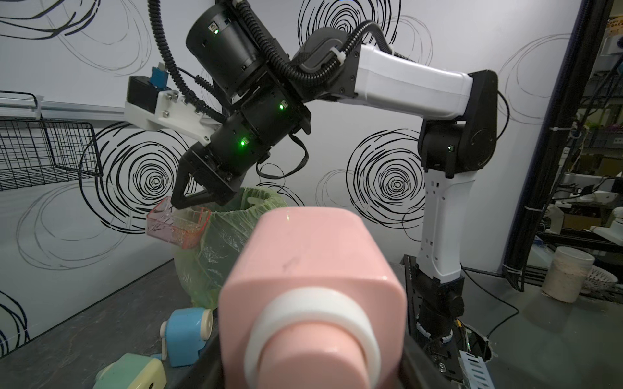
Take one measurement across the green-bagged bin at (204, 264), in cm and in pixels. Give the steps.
Actual span: about 27.2 cm
Edges: (185, 291), (258, 187)
Apparent span = sqrt((258 - 185)^2 + (291 - 187)^2) = 127 px
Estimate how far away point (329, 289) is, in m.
0.064
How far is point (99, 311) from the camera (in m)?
0.503
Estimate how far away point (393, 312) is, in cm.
6.5
